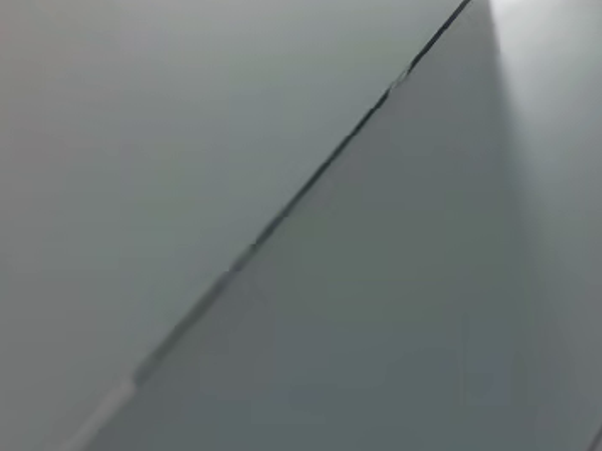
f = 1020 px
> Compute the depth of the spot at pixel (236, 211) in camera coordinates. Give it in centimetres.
96.4 cm
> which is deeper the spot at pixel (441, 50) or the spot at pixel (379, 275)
the spot at pixel (441, 50)
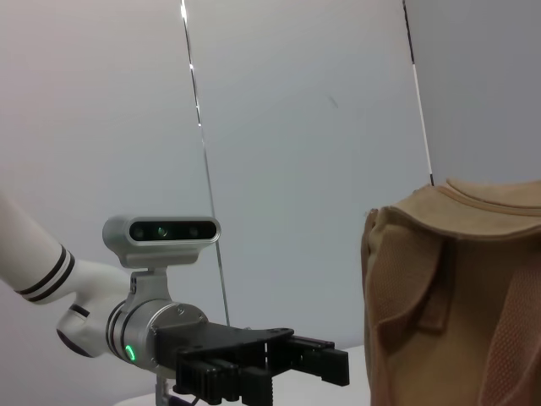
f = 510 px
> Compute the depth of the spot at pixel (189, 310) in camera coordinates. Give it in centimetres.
41.3 cm
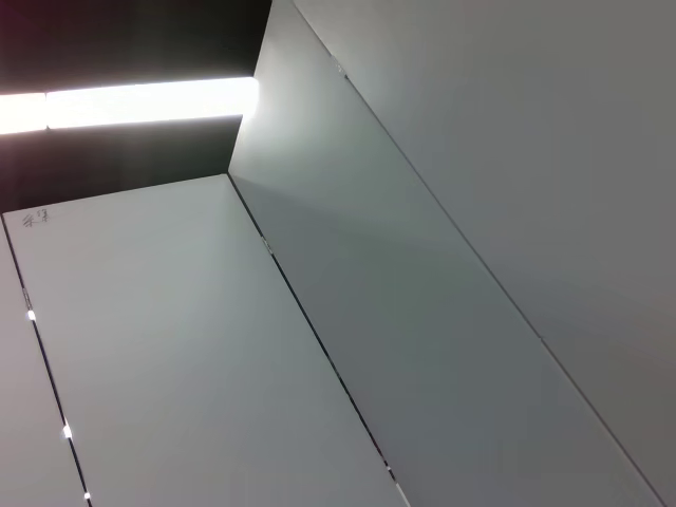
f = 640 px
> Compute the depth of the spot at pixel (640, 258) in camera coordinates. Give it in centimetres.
58.2 cm
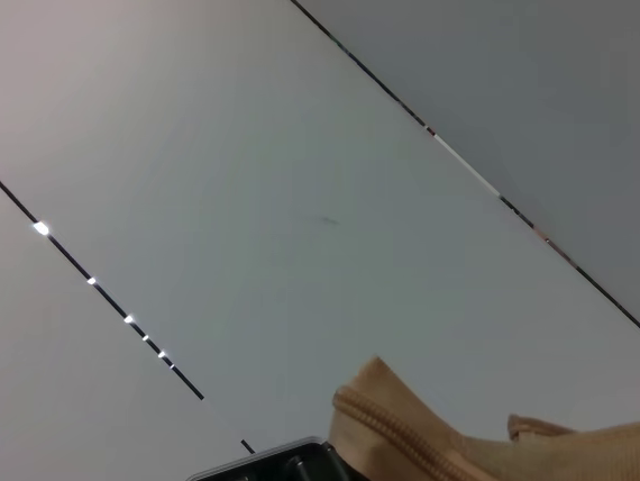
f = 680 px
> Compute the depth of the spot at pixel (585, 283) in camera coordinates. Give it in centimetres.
81.6 cm
